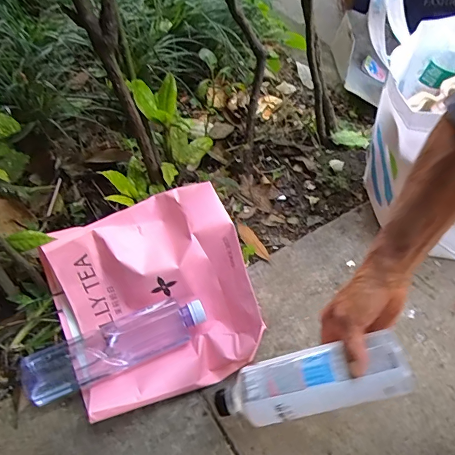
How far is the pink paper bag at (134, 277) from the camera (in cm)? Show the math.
Edges: (62, 329), (246, 269)
True size ≈ 26.6 cm
Size in the image = sqrt((246 - 62)^2 + (329 - 269)^2) = 194 px
Focal length ≈ 410 px
Distance = focal length * true size / size in the image = 410 * 26.6 / 194 = 56.2 cm
